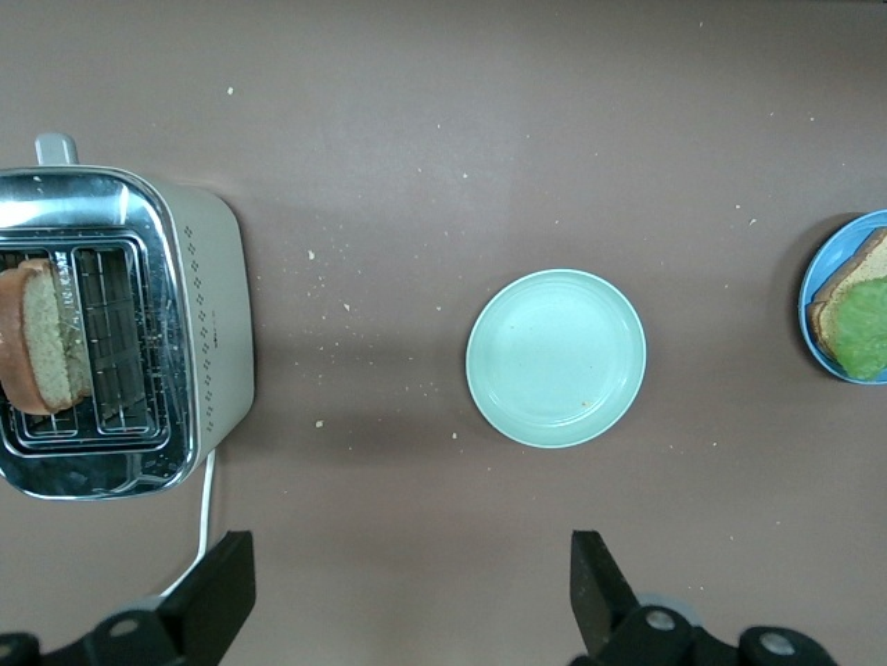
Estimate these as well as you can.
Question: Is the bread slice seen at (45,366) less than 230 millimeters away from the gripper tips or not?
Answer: no

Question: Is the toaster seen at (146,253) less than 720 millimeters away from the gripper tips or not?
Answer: yes

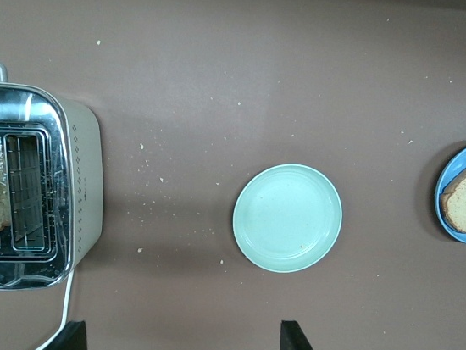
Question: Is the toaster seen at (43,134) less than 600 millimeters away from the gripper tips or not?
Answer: yes

